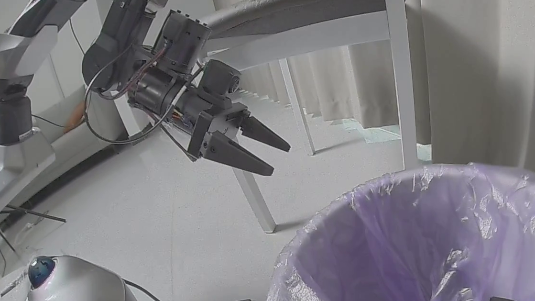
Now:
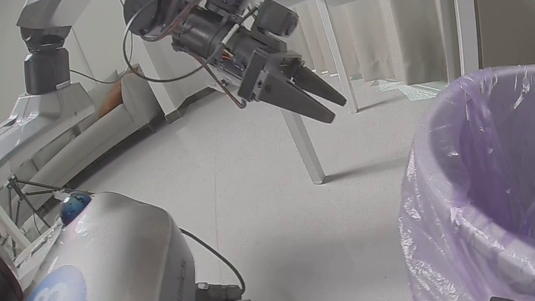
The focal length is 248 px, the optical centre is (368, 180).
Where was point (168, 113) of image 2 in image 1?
[132, 134]
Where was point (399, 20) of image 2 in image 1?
[357, 67]
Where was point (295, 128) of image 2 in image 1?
[243, 177]
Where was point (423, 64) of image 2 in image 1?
[379, 109]
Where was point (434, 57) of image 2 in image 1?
[389, 103]
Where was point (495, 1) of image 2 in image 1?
[443, 59]
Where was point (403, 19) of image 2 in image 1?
[360, 65]
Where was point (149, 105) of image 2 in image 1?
[114, 123]
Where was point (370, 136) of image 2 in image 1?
[322, 183]
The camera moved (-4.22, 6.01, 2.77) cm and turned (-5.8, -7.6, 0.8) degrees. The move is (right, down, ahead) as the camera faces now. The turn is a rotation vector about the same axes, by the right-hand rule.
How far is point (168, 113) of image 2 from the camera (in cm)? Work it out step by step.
Same point in image 1: (132, 134)
Lens distortion: too large to triangulate
Depth by eye ≈ 193.1 cm
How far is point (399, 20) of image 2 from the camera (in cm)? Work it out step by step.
Same point in image 1: (357, 67)
Lens distortion: too large to triangulate
Depth by eye ≈ 72.0 cm
